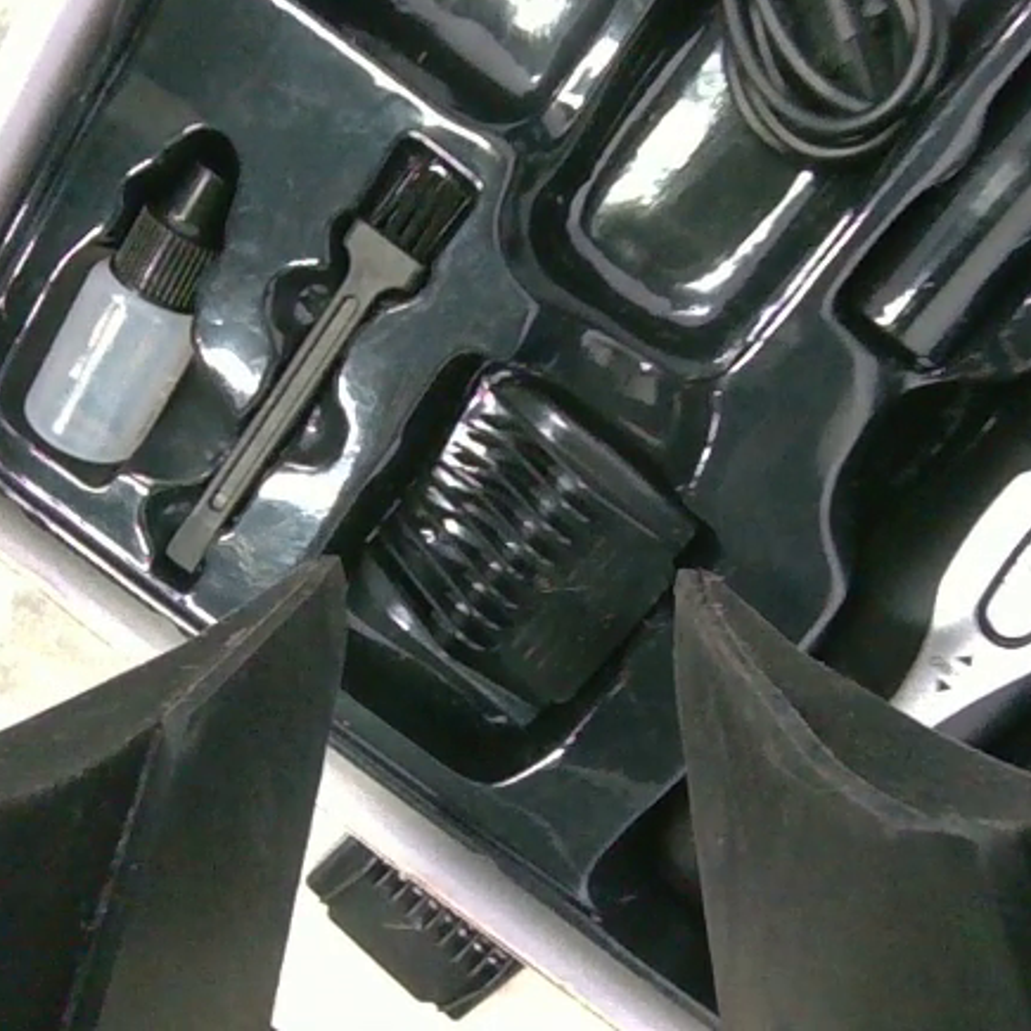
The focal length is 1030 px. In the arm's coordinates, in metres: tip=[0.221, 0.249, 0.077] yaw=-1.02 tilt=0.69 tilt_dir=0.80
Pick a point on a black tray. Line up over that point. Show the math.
Black tray: pixel (302, 84)
Going straight down, the gripper lands at: (528, 552)
Error right in the image ≈ -0.033 m
Error up in the image ≈ 0.072 m
Image right, in the arm's axes = (cos(yaw), sin(yaw)) = (cos(-1.02), sin(-1.02)) = (0.523, -0.852)
Image up, in the arm's axes = (-sin(yaw), cos(yaw)) = (0.852, 0.523)
Move = error right × image right + error up × image up = -0.033 × (0.523, -0.852) + 0.072 × (0.852, 0.523) = (0.044, 0.066) m
Goal = tip + move = (0.221, 0.249) + (0.044, 0.066) = (0.265, 0.315) m
Distance to move = √(0.044² + 0.066²) = 0.079 m
Lined up already (within 0.02 m)? 0.079 ≥ 0.02, so no
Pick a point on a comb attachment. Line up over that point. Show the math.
Comb attachment: pixel (524, 534)
Going straight down, the gripper lands at: (528, 552)
Error right in the image ≈ -0.001 m
Error up in the image ≈ 0.003 m
Image right, in the arm's axes = (cos(yaw), sin(yaw)) = (cos(-1.02), sin(-1.02)) = (0.523, -0.852)
Image up, in the arm's axes = (-sin(yaw), cos(yaw)) = (0.852, 0.523)
Move = error right × image right + error up × image up = -0.001 × (0.523, -0.852) + 0.003 × (0.852, 0.523) = (0.002, 0.002) m
Goal = tip + move = (0.221, 0.249) + (0.002, 0.002) = (0.223, 0.251) m
Distance to move = √(0.002² + 0.002²) = 0.003 m
Lined up already (within 0.02 m)? 0.003 < 0.02, so yes
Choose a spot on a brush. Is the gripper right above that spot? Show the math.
Brush: pixel (302, 368)
Going straight down, the gripper lands at: (528, 552)
Error right in the image ≈ -0.036 m
Error up in the image ≈ 0.029 m
Image right, in the arm's axes = (cos(yaw), sin(yaw)) = (cos(-1.02), sin(-1.02)) = (0.523, -0.852)
Image up, in the arm's axes = (-sin(yaw), cos(yaw)) = (0.852, 0.523)
Move = error right × image right + error up × image up = -0.036 × (0.523, -0.852) + 0.029 × (0.852, 0.523) = (0.006, 0.046) m
Goal = tip + move = (0.221, 0.249) + (0.006, 0.046) = (0.227, 0.295) m
Distance to move = √(0.006² + 0.046²) = 0.046 m
Lined up (within 0.02 m)? 0.046 ≥ 0.02, so no
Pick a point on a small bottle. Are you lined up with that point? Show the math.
Small bottle: pixel (110, 347)
Going straight down, the gripper lands at: (528, 552)
Error right in the image ≈ -0.069 m
Error up in the image ≈ 0.032 m
Image right, in the arm's axes = (cos(yaw), sin(yaw)) = (cos(-1.02), sin(-1.02)) = (0.523, -0.852)
Image up, in the arm's axes = (-sin(yaw), cos(yaw)) = (0.852, 0.523)
Move = error right × image right + error up × image up = -0.069 × (0.523, -0.852) + 0.032 × (0.852, 0.523) = (-0.009, 0.076) m
Goal = tip + move = (0.221, 0.249) + (-0.009, 0.076) = (0.212, 0.325) m
Distance to move = √((-0.009)² + 0.076²) = 0.077 m
Lined up (within 0.02 m)? 0.077 ≥ 0.02, so no
